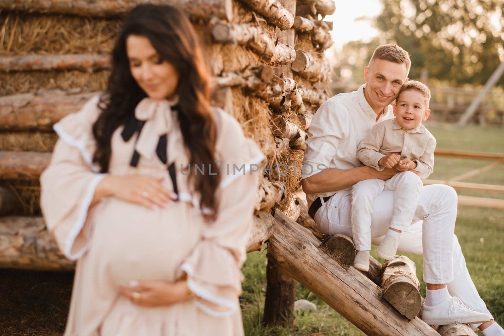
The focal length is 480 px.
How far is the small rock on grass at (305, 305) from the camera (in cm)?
490.2
